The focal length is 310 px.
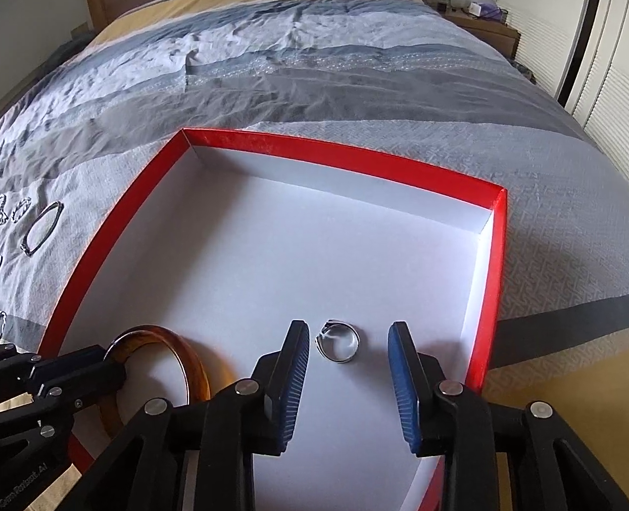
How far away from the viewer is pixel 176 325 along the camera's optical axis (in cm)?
15.2

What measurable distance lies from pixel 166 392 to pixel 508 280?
19.4cm

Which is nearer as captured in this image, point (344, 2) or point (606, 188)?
point (606, 188)

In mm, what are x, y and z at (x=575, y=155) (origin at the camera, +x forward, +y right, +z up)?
(205, 252, 100)

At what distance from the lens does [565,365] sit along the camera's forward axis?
110mm

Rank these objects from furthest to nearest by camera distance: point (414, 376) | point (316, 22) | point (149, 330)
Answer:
point (316, 22) → point (149, 330) → point (414, 376)

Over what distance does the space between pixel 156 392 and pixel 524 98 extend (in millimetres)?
446

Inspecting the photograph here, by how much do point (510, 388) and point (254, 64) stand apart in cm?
44.8

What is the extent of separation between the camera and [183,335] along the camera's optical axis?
149 millimetres

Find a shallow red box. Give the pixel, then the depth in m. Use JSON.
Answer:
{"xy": [93, 255], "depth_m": 0.150}

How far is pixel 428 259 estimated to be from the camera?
0.150 m

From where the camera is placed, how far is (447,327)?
0.133 metres

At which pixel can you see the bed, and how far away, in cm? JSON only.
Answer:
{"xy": [391, 78], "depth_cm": 29.8}

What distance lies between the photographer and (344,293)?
0.150 m

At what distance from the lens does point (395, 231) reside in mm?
161

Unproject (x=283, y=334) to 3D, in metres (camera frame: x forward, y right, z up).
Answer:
(0.144, -0.015, -0.038)

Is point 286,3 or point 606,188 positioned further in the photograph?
point 286,3

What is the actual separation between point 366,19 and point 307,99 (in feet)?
1.545

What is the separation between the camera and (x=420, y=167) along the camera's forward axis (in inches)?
5.50

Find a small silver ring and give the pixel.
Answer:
(338, 341)
